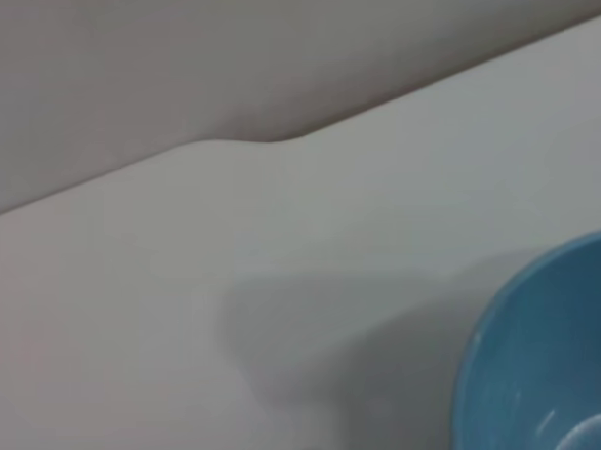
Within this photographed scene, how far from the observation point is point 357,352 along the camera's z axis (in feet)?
0.850

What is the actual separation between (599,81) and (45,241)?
0.944 feet

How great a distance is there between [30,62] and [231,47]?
0.084 meters

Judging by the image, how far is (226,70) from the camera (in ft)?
0.955

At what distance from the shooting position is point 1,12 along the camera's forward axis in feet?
0.736

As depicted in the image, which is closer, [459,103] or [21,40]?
[21,40]

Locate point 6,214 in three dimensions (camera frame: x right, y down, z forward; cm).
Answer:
(-14.4, -0.5, 30.7)

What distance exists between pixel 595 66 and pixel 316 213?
170 mm

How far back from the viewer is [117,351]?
0.267 m

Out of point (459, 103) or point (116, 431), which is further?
point (459, 103)

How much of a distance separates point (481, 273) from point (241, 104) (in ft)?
0.464

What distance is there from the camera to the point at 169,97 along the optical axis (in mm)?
290

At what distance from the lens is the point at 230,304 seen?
274 mm

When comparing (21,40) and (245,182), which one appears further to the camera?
(245,182)

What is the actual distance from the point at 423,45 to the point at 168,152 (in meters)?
0.146

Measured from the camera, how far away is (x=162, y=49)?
0.874ft

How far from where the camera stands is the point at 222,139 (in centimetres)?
32.4

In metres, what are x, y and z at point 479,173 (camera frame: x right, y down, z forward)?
(0.086, -0.025, 0.301)

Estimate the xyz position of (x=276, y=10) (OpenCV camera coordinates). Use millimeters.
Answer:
(-11, -94, 275)

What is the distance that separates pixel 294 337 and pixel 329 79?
14.0 cm

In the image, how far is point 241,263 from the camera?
0.285 meters
